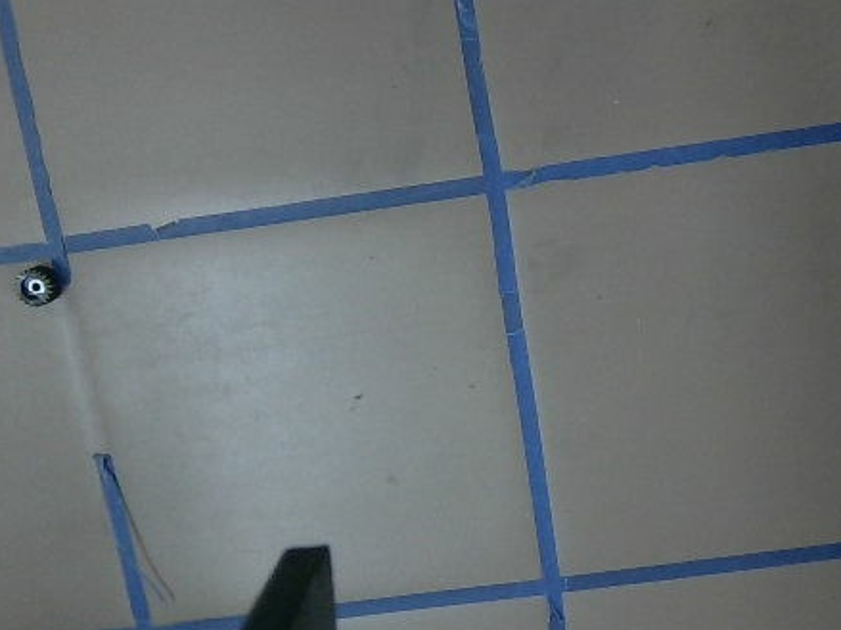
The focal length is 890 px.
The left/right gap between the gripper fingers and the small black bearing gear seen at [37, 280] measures 28.5 centimeters to the left.
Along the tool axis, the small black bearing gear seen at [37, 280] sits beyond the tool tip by 32.9 centimeters.
